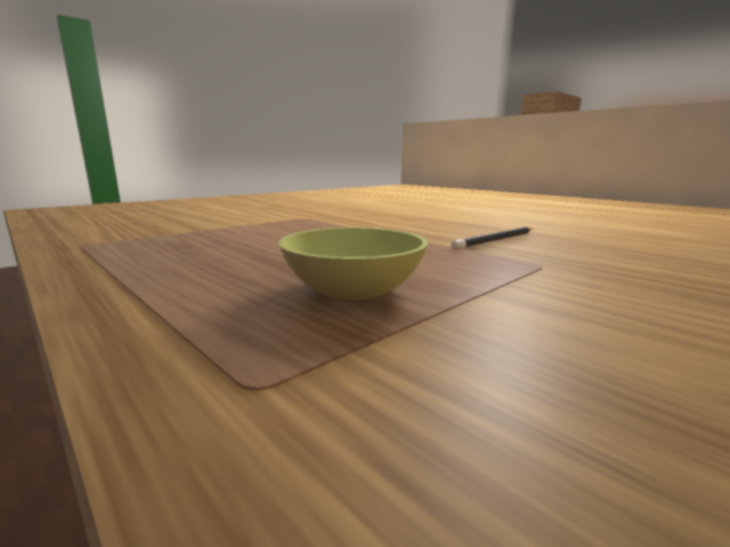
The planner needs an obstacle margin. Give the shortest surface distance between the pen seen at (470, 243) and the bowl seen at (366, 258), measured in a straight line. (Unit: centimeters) 9.9
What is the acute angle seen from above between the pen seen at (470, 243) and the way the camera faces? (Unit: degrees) 51
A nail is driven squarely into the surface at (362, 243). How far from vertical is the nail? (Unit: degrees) 65
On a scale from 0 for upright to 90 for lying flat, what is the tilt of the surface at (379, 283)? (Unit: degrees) 35
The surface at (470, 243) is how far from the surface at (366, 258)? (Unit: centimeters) 19.0
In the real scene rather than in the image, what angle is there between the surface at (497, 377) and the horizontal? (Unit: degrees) 0
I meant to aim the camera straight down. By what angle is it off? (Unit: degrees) 73
